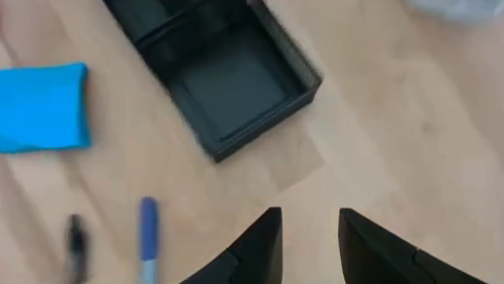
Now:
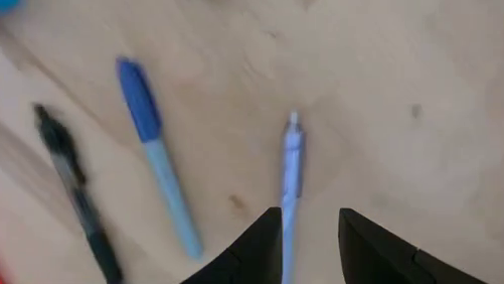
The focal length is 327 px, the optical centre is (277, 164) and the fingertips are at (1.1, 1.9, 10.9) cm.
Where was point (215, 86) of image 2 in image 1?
[206, 229]
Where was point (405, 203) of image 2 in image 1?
out of view
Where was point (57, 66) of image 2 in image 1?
[98, 193]
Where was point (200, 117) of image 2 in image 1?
[189, 250]
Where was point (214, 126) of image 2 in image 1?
[198, 258]
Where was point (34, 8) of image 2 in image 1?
[97, 152]
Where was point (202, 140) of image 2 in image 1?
[186, 267]
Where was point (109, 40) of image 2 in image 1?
[140, 185]
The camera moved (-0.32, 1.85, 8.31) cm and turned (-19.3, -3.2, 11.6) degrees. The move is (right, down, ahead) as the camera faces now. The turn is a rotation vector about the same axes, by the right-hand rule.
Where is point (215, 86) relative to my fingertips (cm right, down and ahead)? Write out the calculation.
In image 1: (206, 229)
Lens distortion: small
Corrected for the turn = (206, 229) rotated by (19.3, 3.2, -11.6) degrees = (229, 129)
Parallax in y = 129 - 86 = 43 px
Pixels from centre = 129 - 164 = -35 px
Depth = (focal length · move down - pixels from centre · move ahead) / parallax = (327 · 1.85 - (-35) · 8.31) / 43 = (604.95 - (-290.85)) / 43 = 895.8 / 43 = 20.8 cm
Right of the camera = (x - centre x) · depth / focal length = (215 - 277) · 20.8 / 327 = -3.9 cm
Down from the camera = (y - centre y) · depth / focal length = (86 - 164) · 20.8 / 327 = -5.0 cm
From the fingertips = (right, down, depth) - fingertips = (-3.9, -5.0, 20.8) - (1.1, 1.9, 10.9) = (-5.0, -6.9, 9.9) cm
Between the fingers? no
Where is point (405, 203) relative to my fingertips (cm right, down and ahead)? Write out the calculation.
In image 1: out of view, so can't triangulate
Estimated depth ≈ 22.3 cm
Right of the camera = (x - centre x) · depth / focal length = (405 - 277) · 22.3 / 327 = 8.7 cm
Down from the camera = (y - centre y) · depth / focal length = (203 - 164) · 22.3 / 327 = 2.7 cm
From the fingertips = (right, down, depth) - fingertips = (8.7, 2.7, 22.3) - (1.1, 1.9, 10.9) = (7.6, 0.8, 11.4) cm
Between the fingers? no
